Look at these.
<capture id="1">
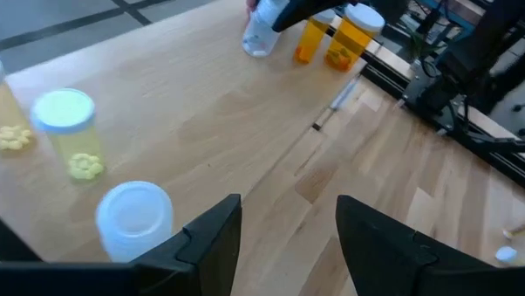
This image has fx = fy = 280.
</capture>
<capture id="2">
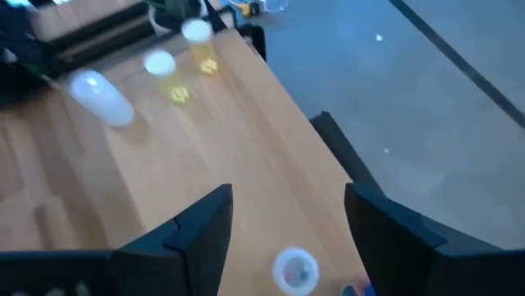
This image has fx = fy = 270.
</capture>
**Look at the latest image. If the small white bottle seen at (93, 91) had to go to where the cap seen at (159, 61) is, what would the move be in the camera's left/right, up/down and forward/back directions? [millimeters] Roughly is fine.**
right 60 mm, up 29 mm and forward 4 mm

